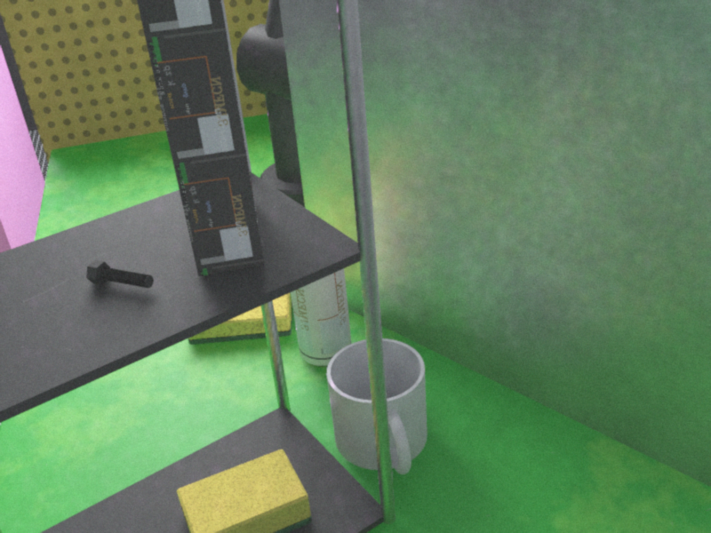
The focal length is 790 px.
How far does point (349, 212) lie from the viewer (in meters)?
0.778

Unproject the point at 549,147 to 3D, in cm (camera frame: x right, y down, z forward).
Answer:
(14.3, -8.8, 58.0)

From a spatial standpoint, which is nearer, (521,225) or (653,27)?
(653,27)

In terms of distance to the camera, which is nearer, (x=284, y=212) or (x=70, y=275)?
(x=70, y=275)

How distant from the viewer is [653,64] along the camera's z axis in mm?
497

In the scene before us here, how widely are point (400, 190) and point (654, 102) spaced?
0.258 m

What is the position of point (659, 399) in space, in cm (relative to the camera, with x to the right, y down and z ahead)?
(23.8, 10.4, 61.5)

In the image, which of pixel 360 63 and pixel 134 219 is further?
pixel 134 219

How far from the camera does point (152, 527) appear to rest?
2.034 ft

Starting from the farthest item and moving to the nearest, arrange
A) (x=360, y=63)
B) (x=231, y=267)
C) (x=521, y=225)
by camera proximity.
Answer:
(x=521, y=225)
(x=231, y=267)
(x=360, y=63)

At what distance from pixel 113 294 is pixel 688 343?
40.3 cm

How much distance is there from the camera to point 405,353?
0.679 metres

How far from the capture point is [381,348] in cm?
52.1

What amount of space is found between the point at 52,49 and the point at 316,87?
674mm

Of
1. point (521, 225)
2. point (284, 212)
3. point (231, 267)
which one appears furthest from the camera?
point (521, 225)

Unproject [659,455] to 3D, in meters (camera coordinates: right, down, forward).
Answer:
(0.248, 0.154, 0.642)

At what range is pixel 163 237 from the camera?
51.3 centimetres

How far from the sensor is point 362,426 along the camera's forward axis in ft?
2.088

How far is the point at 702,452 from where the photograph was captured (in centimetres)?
61.0

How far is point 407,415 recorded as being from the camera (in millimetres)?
637

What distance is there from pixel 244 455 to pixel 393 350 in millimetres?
157

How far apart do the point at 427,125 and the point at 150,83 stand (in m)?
0.760

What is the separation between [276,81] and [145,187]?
0.308 m
